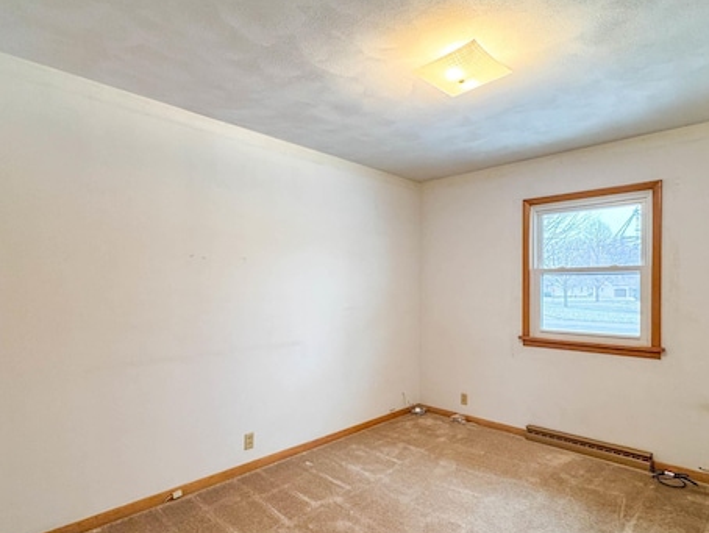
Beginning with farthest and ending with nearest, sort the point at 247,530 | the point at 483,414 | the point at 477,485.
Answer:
the point at 483,414, the point at 477,485, the point at 247,530

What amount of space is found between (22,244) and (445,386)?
11.6 ft

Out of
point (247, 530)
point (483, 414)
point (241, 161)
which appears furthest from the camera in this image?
point (483, 414)

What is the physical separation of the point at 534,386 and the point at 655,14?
2.80 meters

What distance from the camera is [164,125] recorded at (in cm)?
276

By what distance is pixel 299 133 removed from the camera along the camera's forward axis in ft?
10.5

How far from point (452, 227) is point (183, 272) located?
262 centimetres

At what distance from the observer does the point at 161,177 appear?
273 cm

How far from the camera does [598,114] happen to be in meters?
2.70

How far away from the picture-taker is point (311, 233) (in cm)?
353

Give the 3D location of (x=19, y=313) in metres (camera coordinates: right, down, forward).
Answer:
(-1.67, 0.25, 2.20)

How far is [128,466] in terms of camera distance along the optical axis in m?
2.45

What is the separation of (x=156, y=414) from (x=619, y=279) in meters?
3.49

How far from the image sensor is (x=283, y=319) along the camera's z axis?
329 centimetres

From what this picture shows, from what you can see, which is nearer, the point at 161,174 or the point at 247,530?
the point at 247,530

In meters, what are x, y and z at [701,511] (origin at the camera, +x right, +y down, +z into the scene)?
(2.10, 1.48, 2.18)

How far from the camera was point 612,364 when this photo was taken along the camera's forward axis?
305 cm

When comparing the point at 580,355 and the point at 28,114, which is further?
the point at 580,355

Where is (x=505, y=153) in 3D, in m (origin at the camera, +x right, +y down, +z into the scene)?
(1.31, -0.95, 3.53)

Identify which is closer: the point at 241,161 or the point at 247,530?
the point at 247,530

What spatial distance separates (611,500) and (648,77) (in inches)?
98.7

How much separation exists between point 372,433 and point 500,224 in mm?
2310

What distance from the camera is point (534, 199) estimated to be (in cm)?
360
